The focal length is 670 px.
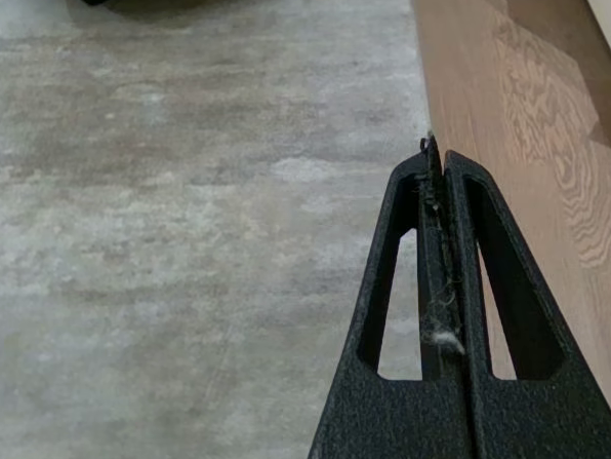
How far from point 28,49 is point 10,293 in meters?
0.869

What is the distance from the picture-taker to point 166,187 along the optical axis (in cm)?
156.8

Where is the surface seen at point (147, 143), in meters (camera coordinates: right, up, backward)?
(-0.386, 0.210, -1.671)

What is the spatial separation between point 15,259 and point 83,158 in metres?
0.302

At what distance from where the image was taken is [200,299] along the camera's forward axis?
4.457 ft

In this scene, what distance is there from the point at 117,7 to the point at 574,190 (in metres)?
1.465

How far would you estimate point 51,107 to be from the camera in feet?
5.888

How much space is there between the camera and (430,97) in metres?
1.678

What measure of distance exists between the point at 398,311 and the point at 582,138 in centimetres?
71.2

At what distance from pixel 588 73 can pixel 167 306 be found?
121.2 cm

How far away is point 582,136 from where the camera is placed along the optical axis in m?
1.531

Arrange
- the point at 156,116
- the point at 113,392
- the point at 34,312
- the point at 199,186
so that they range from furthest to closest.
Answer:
the point at 156,116
the point at 199,186
the point at 34,312
the point at 113,392

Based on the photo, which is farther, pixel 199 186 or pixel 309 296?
pixel 199 186

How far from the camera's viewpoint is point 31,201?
1585 millimetres

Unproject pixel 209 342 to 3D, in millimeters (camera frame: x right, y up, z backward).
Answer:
(-180, -217, -1294)

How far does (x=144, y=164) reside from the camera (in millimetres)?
1625

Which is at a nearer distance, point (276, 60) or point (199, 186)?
point (199, 186)

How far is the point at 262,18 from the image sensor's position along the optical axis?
196.4 cm

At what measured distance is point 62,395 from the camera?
126.2 cm

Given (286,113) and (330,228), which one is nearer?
(330,228)

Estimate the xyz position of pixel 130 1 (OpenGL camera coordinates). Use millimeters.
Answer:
(-536, 703, -2091)

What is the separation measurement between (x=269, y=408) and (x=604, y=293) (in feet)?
2.245

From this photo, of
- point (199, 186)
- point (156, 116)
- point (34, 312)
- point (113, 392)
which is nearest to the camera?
point (113, 392)
